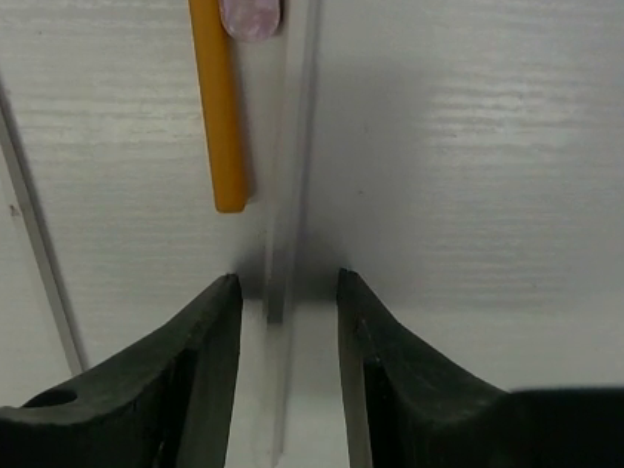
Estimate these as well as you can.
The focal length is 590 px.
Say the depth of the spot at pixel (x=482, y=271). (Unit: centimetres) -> 15
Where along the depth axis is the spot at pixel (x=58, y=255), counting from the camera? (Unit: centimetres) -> 15
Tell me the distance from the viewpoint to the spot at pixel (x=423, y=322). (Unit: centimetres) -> 16
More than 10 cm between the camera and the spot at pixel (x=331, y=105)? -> yes
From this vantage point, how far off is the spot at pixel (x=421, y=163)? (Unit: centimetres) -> 13
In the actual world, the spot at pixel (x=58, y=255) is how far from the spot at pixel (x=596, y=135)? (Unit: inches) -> 5
